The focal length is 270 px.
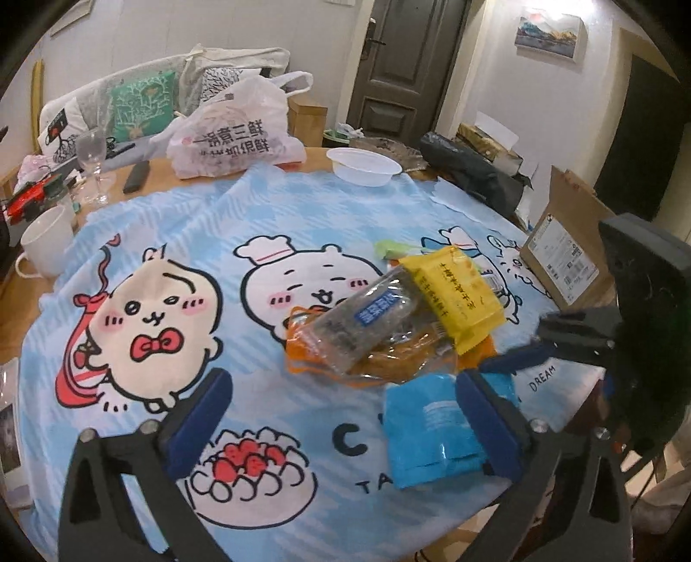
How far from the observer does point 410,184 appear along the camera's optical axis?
473mm

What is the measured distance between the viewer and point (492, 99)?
1427 millimetres

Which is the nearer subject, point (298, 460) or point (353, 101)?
point (298, 460)

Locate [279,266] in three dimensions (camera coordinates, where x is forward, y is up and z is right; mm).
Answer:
(255, 26, -65)

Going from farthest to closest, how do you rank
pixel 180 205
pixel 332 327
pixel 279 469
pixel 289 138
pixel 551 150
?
1. pixel 551 150
2. pixel 289 138
3. pixel 180 205
4. pixel 332 327
5. pixel 279 469

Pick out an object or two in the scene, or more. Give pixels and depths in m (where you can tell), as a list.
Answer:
- open cardboard box (562, 260): 0.296 m
- white plastic bag (233, 134): 0.322 m
- blue packet (432, 432): 0.129 m
- white bowl (363, 167)
- wine glass (93, 160)
- black bag (471, 169): 0.460 m

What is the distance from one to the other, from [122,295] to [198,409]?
18.7cm

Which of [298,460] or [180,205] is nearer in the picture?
[298,460]

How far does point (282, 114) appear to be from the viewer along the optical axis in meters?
0.36

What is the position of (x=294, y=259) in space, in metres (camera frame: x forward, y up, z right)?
(0.267, 0.034, -0.051)

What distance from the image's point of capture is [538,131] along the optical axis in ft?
3.86

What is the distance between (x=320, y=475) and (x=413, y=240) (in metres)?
0.29

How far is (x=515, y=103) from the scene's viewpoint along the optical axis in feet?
4.14

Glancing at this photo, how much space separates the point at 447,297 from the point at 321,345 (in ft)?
0.36

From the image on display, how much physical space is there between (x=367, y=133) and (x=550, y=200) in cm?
196.4

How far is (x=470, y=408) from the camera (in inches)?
3.67

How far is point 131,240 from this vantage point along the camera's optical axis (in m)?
0.22

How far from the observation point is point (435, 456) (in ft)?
0.39
